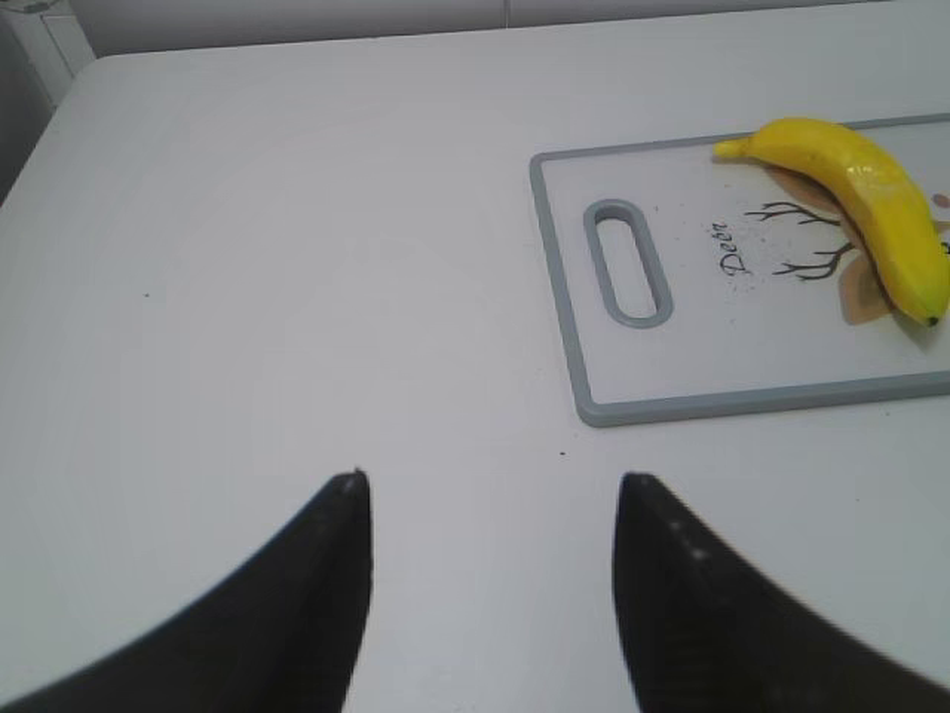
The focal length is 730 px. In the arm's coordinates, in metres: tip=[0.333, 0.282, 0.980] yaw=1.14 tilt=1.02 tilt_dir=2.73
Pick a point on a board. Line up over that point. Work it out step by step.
Board: pixel (668, 358)
Going straight down, the gripper lands: below the image
Offset right in the image: about 0.095 m
Offset up in the image: about 0.191 m
Image right, in the arm's axes = (cos(yaw), sin(yaw)) = (cos(1.14), sin(1.14)) = (0.418, 0.909)
Image up, in the arm's axes = (-sin(yaw), cos(yaw)) = (-0.909, 0.418)
Move = offset right * image right + offset up * image up = 0.095 * (0.418, 0.909) + 0.191 * (-0.909, 0.418) = (-0.134, 0.166) m
Target = tip + move = (0.333, 0.282) + (-0.134, 0.166) = (0.199, 0.448) m
Distance to move = sqrt((-0.134)^2 + 0.166^2) = 0.213 m
Lined up already (within 0.02 m)? 0.213 >= 0.02, so no
